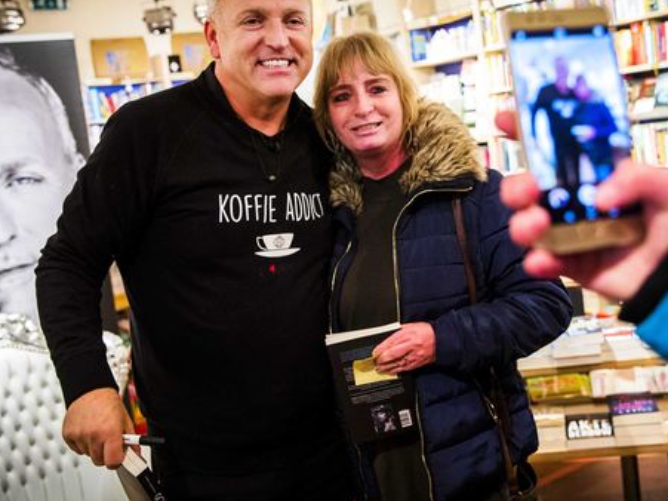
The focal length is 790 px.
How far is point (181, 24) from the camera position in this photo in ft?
34.1

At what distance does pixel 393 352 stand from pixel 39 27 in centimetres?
932

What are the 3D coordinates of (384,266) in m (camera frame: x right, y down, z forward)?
(0.10, 0.03, 1.64)

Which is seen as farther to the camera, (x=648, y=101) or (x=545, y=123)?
(x=648, y=101)

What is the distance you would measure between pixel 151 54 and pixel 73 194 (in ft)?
29.1

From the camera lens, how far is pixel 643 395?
293cm

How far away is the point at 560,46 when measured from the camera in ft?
2.30

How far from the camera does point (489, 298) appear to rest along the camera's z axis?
65.6 inches

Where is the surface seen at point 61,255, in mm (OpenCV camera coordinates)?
(-561, 10, 1690)

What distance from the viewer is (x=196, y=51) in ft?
33.1

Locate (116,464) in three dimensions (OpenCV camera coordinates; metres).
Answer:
(-0.39, 0.39, 1.49)

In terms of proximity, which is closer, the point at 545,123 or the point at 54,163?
the point at 545,123

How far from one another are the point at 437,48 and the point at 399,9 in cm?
89

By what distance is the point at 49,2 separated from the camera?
9.60m

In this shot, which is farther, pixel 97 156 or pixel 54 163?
pixel 54 163

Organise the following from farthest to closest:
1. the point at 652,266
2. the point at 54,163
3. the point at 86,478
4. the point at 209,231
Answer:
the point at 54,163 → the point at 86,478 → the point at 209,231 → the point at 652,266

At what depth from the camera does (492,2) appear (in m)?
6.03

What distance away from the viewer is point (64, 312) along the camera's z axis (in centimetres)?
164

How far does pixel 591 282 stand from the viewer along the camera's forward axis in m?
0.62

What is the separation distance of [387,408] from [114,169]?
0.75 m

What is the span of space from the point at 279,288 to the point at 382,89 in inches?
19.4

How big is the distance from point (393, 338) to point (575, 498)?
7.69 ft

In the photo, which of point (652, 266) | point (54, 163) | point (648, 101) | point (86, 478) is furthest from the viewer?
point (648, 101)
